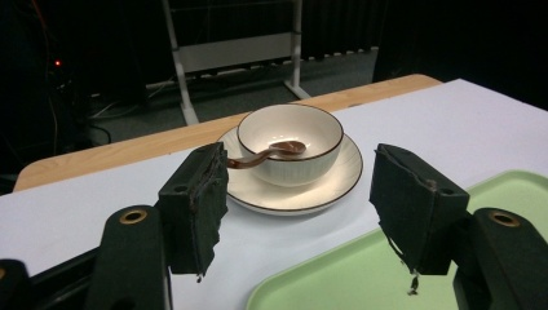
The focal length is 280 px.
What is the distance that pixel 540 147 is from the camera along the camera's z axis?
0.397 m

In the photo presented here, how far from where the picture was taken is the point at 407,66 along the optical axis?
149.3cm

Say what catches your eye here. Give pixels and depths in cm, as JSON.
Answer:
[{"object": "bowl", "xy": [291, 173], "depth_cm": 27.5}]

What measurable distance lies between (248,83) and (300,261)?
1968 millimetres

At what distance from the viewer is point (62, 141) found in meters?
1.297

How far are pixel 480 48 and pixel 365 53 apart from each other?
5.281ft

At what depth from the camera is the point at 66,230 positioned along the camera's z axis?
285 mm

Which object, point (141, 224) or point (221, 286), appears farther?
point (221, 286)

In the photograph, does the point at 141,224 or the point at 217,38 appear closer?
the point at 141,224

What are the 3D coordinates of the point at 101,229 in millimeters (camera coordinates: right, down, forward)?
(-177, 77, 286)

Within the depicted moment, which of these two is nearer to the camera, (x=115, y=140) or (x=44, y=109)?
(x=44, y=109)

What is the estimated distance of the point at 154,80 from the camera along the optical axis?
6.162 ft

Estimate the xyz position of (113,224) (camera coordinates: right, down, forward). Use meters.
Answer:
(-0.038, 0.017, 0.066)

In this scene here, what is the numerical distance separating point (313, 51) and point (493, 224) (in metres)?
2.555

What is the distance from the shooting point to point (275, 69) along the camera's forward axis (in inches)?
91.60

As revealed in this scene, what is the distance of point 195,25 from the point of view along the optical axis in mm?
1716

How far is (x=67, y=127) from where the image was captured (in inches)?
50.42

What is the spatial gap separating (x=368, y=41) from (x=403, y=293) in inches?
108.39
